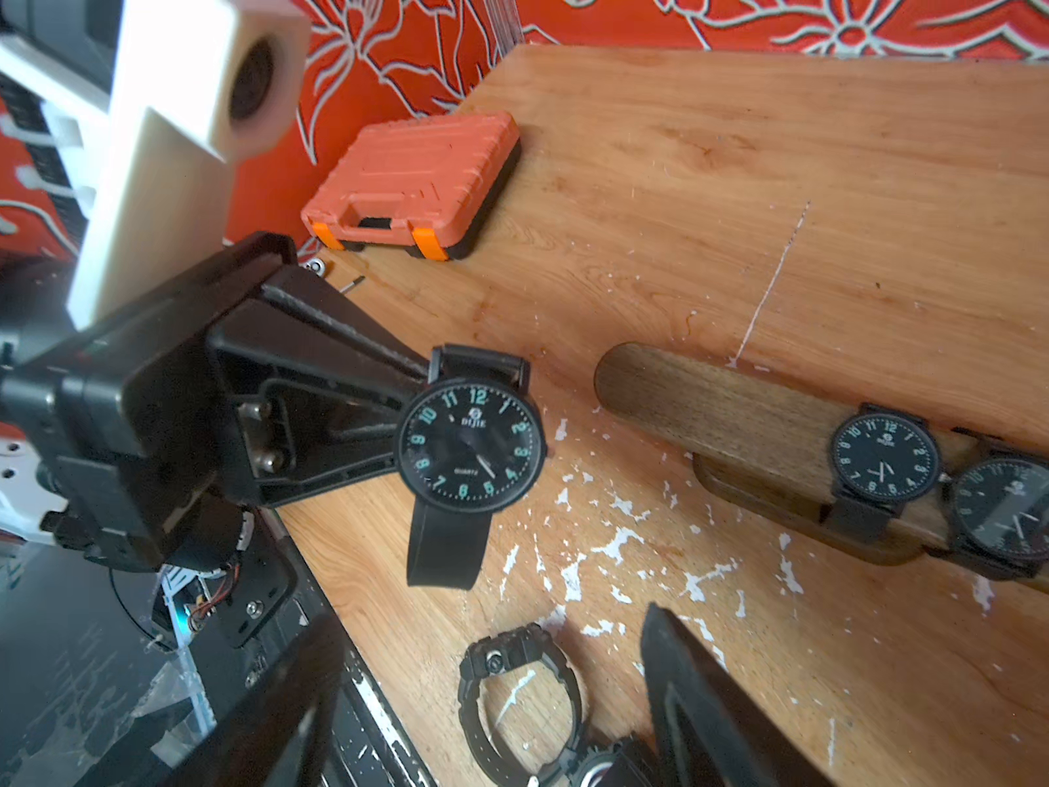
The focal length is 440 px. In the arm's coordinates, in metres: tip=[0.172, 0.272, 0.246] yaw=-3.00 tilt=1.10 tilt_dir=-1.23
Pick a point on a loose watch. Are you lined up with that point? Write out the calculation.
Loose watch: pixel (519, 689)
Going straight down, the gripper lands at: (629, 682)
Offset right in the picture ~ -0.072 m
Offset up in the picture ~ -0.004 m
Picture right, in the arm's axes = (cos(yaw), sin(yaw)) = (cos(-3.00), sin(-3.00)) = (-0.990, -0.141)
Picture up, in the arm's axes = (-sin(yaw), cos(yaw)) = (0.141, -0.990)
Move = offset right * picture right + offset up * picture up = -0.072 * (-0.990, -0.141) + (-0.004) * (0.141, -0.990) = (0.071, 0.014) m
Goal = tip + move = (0.172, 0.272) + (0.071, 0.014) = (0.243, 0.286) m
Distance to move = sqrt(0.071**2 + 0.014**2) = 0.072 m
Lined up (within 0.02 m)? 0.072 >= 0.02, so no
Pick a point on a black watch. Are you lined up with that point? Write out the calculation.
Black watch: pixel (471, 446)
Going straight down, the gripper lands at: (629, 682)
Offset right in the picture ~ -0.003 m
Offset up in the picture ~ 0.037 m
Picture right, in the arm's axes = (cos(yaw), sin(yaw)) = (cos(-3.00), sin(-3.00)) = (-0.990, -0.141)
Picture up, in the arm's axes = (-sin(yaw), cos(yaw)) = (0.141, -0.990)
Move = offset right * picture right + offset up * picture up = -0.003 * (-0.990, -0.141) + 0.037 * (0.141, -0.990) = (0.008, -0.036) m
Goal = tip + move = (0.172, 0.272) + (0.008, -0.036) = (0.180, 0.236) m
Distance to move = sqrt(0.008**2 + (-0.036)**2) = 0.037 m
Lined up (within 0.02 m)? 0.037 >= 0.02, so no
